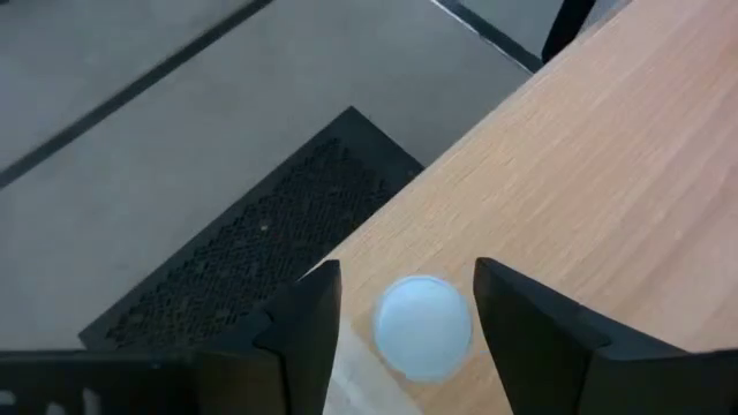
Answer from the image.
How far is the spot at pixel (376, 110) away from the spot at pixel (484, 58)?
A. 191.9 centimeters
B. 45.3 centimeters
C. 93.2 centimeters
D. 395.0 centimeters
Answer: B
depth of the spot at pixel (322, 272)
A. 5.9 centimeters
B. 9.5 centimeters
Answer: B
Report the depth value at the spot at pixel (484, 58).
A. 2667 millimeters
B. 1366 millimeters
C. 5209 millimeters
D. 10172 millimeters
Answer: B
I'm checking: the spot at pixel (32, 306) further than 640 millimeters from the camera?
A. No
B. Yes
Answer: B
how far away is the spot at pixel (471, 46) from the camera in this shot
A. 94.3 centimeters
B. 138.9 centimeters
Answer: B
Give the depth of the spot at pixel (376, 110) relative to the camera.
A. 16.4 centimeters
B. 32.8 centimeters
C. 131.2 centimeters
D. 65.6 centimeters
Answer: C
